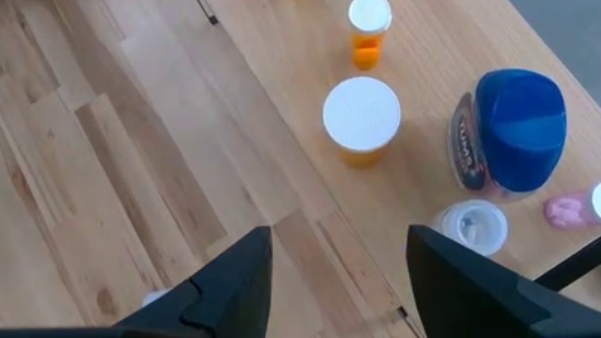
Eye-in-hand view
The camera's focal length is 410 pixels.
Q: How much distance separates the camera from the spot at pixel 399,251? No need to be exact. Reply in plain English.
A: Looking through the camera, the spot at pixel 399,251 is about 11 inches away.
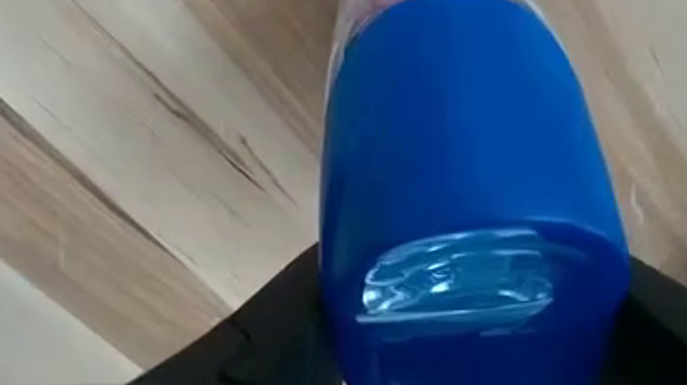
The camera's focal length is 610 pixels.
Q: How much distance separates the camera from the spot at pixel 633,369? No need to be exact. Reply in plain English.
A: Looking through the camera, the spot at pixel 633,369 is about 3 inches away.
